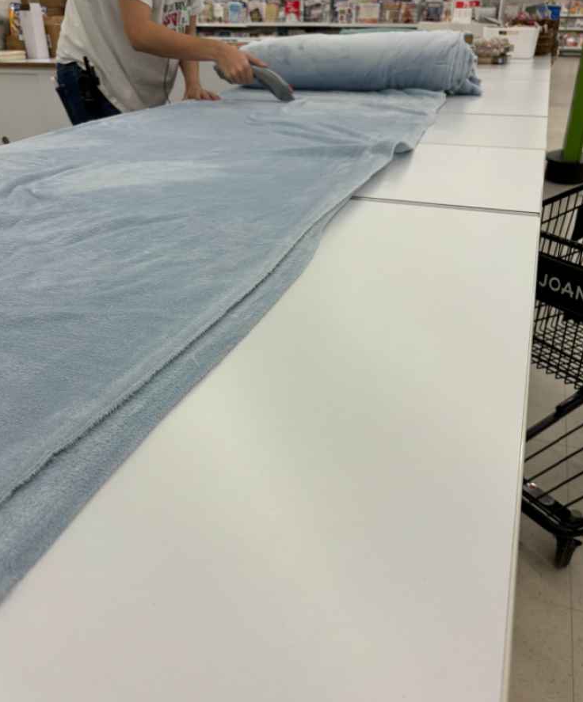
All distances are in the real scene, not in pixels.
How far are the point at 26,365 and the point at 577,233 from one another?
103cm

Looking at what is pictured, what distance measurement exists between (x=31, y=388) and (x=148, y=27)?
1.55 metres

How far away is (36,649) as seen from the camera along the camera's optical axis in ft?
0.99

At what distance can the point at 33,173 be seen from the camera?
105 cm

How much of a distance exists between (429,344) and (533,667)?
0.80m

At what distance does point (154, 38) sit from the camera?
1.66m

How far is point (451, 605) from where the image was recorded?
0.31m

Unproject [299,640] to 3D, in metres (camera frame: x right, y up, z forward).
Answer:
(0.00, -0.16, 0.30)

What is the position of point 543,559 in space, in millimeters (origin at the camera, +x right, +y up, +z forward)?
(532, -441, 1175)

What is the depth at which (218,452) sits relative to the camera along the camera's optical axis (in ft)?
1.38

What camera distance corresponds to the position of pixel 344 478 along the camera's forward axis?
396 mm

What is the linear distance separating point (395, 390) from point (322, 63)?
180 cm

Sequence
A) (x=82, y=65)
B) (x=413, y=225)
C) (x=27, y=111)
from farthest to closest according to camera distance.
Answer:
1. (x=27, y=111)
2. (x=82, y=65)
3. (x=413, y=225)

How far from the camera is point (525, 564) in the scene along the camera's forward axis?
3.84 feet

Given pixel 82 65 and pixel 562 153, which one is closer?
pixel 82 65

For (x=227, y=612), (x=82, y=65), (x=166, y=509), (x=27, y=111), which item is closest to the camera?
(x=227, y=612)

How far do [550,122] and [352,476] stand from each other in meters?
5.04

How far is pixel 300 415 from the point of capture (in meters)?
0.46

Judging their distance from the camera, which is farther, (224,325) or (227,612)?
(224,325)

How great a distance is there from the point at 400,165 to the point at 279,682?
3.43 ft

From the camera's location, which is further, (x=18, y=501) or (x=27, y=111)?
(x=27, y=111)

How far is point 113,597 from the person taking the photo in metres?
0.33

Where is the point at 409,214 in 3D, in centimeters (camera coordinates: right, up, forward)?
(19, 21, 88)
